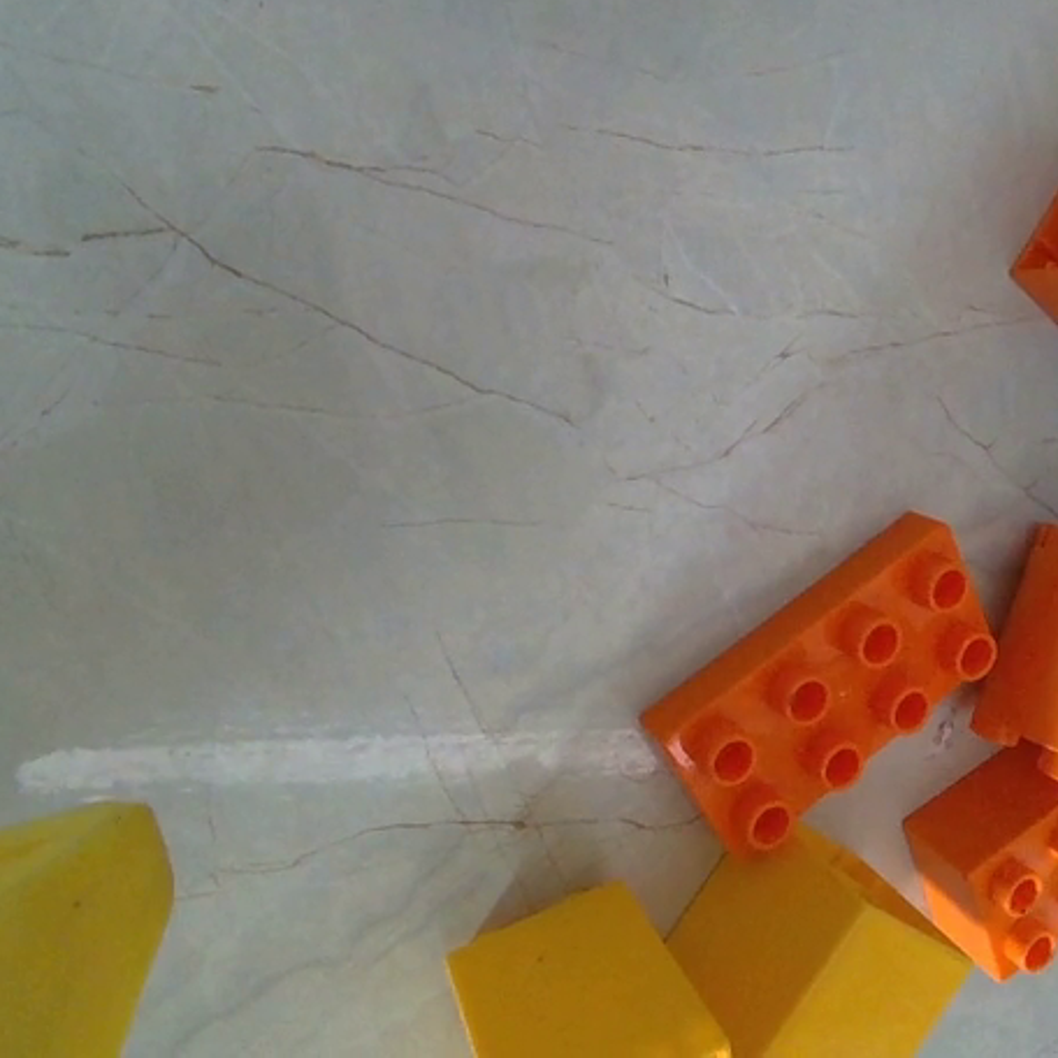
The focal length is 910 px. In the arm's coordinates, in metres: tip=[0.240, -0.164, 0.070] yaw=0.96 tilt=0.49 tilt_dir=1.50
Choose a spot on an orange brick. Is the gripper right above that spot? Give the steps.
Orange brick: at (778, 722)
Spot straight below the gripper: (471, 666)
Error right in the picture ~ 0.050 m
Error up in the picture ~ -0.015 m
Picture right, in the arm's axes = (cos(yaw), sin(yaw)) = (cos(0.96), sin(0.96)) = (0.574, 0.819)
Picture up, in the arm's axes = (-sin(yaw), cos(yaw)) = (-0.819, 0.574)
Move = error right * picture right + error up * picture up = 0.050 * (0.574, 0.819) + (-0.015) * (-0.819, 0.574) = (0.041, 0.032) m
New position = tip + move = (0.240, -0.164) + (0.041, 0.032) = (0.281, -0.132) m
Length of the move = sqrt(0.041**2 + 0.032**2) = 0.052 m
Lined up (within 0.02 m)? 0.052 >= 0.02, so no
